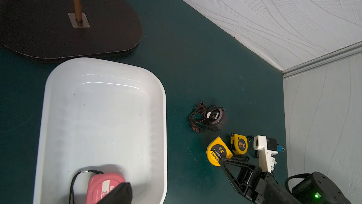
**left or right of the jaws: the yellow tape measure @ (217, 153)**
Right

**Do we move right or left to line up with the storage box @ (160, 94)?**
Left

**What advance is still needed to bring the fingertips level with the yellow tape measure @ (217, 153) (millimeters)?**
About 195 millimeters

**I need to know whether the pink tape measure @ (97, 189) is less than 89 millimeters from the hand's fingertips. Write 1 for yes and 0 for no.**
0

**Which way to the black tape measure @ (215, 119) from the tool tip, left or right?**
Right

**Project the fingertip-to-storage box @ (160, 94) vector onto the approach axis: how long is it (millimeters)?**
About 202 millimeters

